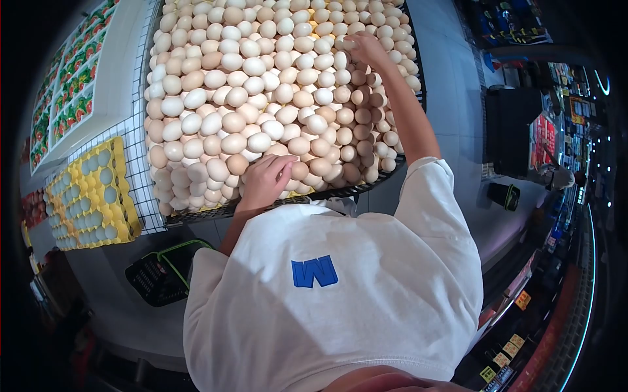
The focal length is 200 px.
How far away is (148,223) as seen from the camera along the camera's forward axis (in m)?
0.413

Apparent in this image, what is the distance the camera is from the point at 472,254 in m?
0.184

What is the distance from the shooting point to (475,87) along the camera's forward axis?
4.994 ft

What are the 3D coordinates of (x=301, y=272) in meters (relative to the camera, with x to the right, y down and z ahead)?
(-0.027, 0.089, 0.235)

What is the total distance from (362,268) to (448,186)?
181 mm

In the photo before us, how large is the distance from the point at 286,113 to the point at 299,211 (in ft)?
0.753

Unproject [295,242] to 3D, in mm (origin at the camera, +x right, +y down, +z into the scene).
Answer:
(-42, 63, 295)

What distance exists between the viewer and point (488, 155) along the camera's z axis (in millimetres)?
1935

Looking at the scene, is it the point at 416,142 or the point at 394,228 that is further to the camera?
the point at 416,142

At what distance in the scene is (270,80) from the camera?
1.230 feet

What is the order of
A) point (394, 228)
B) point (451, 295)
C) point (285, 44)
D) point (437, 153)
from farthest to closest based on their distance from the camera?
1. point (285, 44)
2. point (437, 153)
3. point (394, 228)
4. point (451, 295)

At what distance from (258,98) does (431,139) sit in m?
0.363

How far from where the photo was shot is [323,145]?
42.8 centimetres

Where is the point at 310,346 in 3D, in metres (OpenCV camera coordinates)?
(-0.012, 0.137, 0.151)

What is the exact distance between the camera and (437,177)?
0.878 ft

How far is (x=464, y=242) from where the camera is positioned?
0.645ft

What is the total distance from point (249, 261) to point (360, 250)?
5.67 inches

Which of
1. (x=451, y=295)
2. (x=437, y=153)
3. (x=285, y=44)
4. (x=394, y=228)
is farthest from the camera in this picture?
(x=285, y=44)

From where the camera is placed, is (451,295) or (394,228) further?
(394,228)

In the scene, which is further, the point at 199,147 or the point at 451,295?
the point at 199,147

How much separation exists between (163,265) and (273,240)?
1239 millimetres

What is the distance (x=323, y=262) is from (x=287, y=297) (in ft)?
0.232

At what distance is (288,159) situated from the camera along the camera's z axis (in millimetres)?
350
